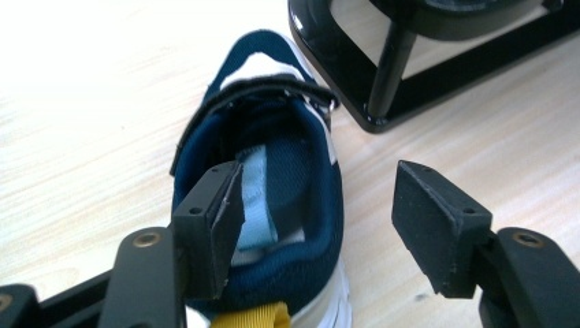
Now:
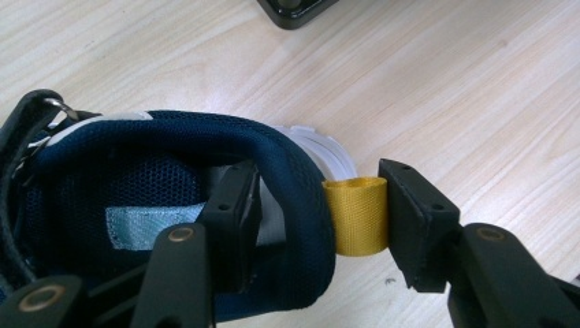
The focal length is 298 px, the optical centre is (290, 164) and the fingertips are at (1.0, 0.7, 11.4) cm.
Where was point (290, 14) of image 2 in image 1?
[375, 121]
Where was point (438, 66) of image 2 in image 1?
[514, 172]
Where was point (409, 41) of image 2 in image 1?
[482, 150]
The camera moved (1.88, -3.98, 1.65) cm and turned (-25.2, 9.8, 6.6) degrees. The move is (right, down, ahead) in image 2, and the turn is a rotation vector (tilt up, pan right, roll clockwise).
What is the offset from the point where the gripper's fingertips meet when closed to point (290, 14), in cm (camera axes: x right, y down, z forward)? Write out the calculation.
In image 1: (375, 121)
Lens distortion: small
With the camera's turn undone = (375, 121) rotated by (25.2, -9.8, -6.6) degrees = (317, -37)
Disparity in y = -37 - 14 = -51 px
Pixels from centre = -37 - 164 = -201 px
Depth = (focal length * move down - pixels from centre * move ahead) / disparity = (298 * (-3.98) - (-201) * 1.65) / (-51) = (-1186.04 - (-331.65)) / (-51) = -854.39 / (-51) = 16.8 cm
Right of the camera = (x - centre x) * depth / focal length = (290 - 290) * 16.8 / 298 = 0.0 cm
Down from the camera = (y - centre y) * depth / focal length = (14 - 164) * 16.8 / 298 = -8.5 cm
From the fingertips = (right, down, depth) - fingertips = (0.0, -8.5, 16.8) - (1.0, 0.7, 11.4) = (-1.0, -9.2, 5.4) cm
Would closing now pinch that exact spot? no
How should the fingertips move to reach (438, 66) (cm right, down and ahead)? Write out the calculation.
In image 1: (514, 172)
Lens distortion: small
With the camera's turn undone = (514, 172) rotated by (25.2, -9.8, -6.6) degrees = (452, 16)
Disparity in y = 16 - 66 = -50 px
Pixels from centre = 16 - 164 = -148 px
Depth = (focal length * move down - pixels from centre * move ahead) / disparity = (298 * (-3.98) - (-148) * 1.65) / (-50) = (-1186.04 - (-244.2)) / (-50) = -941.84 / (-50) = 18.8 cm
Right of the camera = (x - centre x) * depth / focal length = (438 - 290) * 18.8 / 298 = 9.3 cm
Down from the camera = (y - centre y) * depth / focal length = (66 - 164) * 18.8 / 298 = -6.2 cm
From the fingertips = (right, down, depth) - fingertips = (9.3, -6.2, 18.8) - (1.0, 0.7, 11.4) = (8.3, -6.9, 7.4) cm
Would closing now pinch that exact spot? no
